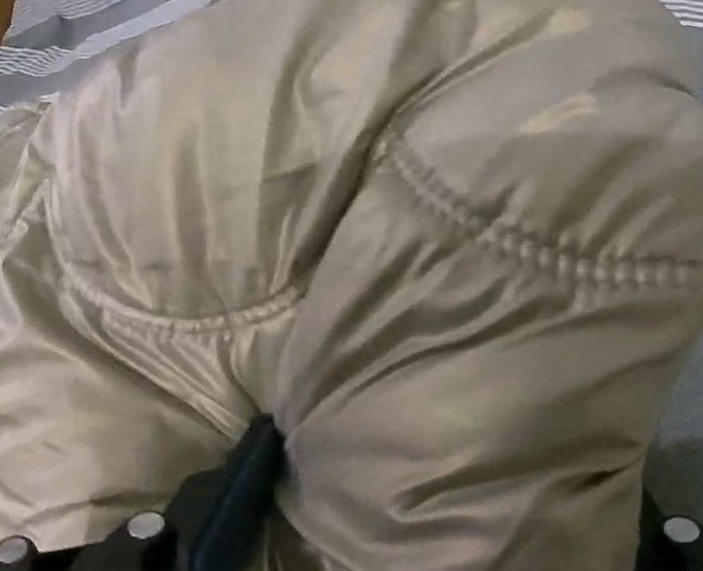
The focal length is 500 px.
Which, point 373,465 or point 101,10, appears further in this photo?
point 101,10

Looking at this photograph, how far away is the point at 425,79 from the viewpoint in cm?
10.3

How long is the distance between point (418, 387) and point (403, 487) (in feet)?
0.059

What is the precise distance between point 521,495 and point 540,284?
0.036 meters

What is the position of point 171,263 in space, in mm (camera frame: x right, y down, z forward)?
(-44, -5, 117)

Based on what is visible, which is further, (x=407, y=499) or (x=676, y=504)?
(x=676, y=504)

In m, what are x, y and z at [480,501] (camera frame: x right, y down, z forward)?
(0.020, 0.035, 0.074)

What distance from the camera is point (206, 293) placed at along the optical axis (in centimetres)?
11.5

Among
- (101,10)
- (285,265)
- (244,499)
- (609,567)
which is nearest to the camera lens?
(609,567)

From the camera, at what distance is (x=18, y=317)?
0.411 ft

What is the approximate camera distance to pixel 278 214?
0.360ft

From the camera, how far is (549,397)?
78 mm

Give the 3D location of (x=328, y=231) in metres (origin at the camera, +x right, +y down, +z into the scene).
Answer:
(-0.005, -0.012, 0.107)

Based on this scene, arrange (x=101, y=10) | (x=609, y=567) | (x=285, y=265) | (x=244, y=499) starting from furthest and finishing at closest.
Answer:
(x=101, y=10) > (x=285, y=265) > (x=244, y=499) > (x=609, y=567)

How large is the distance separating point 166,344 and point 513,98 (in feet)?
0.314

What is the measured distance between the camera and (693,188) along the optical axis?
0.263 feet

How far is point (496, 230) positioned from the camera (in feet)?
0.285

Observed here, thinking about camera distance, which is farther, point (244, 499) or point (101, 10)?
point (101, 10)

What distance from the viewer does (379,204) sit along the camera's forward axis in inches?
3.88

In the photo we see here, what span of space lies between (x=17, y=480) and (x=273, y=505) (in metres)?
0.086

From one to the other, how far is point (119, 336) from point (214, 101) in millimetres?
64

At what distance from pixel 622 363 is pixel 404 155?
59mm

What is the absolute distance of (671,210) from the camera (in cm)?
8.0
